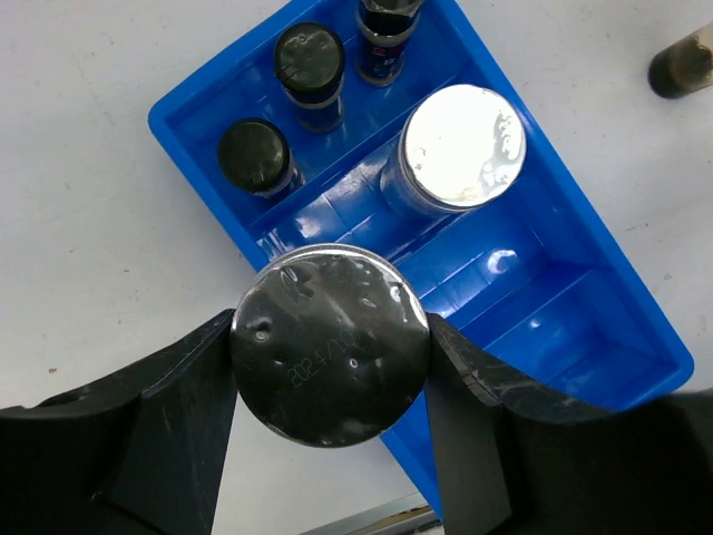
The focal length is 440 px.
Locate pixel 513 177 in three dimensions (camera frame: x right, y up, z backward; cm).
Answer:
(7.7, 4.4, -20.4)

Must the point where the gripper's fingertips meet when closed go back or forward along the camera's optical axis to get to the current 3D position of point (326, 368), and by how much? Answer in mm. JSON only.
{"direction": "back", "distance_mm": 27}

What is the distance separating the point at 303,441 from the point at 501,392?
0.07 m

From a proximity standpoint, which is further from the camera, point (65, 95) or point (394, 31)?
point (65, 95)

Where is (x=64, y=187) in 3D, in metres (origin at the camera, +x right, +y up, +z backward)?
(-0.231, 0.068, -0.352)

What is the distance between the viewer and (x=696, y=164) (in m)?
0.36

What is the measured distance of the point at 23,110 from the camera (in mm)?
347

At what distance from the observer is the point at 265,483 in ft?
1.23

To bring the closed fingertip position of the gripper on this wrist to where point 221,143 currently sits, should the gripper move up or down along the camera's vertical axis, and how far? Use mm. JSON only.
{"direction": "up", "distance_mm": 89}

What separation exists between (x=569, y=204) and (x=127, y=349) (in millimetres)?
354

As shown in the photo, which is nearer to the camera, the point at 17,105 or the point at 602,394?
the point at 602,394

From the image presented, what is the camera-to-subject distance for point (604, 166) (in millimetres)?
360

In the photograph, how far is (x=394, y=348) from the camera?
0.12 m

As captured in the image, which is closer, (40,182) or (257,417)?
(257,417)

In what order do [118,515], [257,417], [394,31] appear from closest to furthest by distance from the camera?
[118,515], [257,417], [394,31]

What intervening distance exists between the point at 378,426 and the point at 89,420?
0.08 meters

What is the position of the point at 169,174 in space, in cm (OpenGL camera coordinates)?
(-14.4, 7.9, -35.3)

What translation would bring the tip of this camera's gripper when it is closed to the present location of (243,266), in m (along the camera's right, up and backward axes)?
(-0.081, 0.021, -0.210)

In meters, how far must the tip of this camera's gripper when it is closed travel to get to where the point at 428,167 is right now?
0.10

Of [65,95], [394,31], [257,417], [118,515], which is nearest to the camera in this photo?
[118,515]

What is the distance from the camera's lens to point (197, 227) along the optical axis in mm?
356

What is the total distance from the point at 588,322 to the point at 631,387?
6.7 centimetres

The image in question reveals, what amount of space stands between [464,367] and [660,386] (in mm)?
274

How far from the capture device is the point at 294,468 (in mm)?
375

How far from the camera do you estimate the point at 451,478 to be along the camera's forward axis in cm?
10.2

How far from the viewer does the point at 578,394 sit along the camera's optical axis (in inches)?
13.30

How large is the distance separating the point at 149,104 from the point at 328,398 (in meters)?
0.32
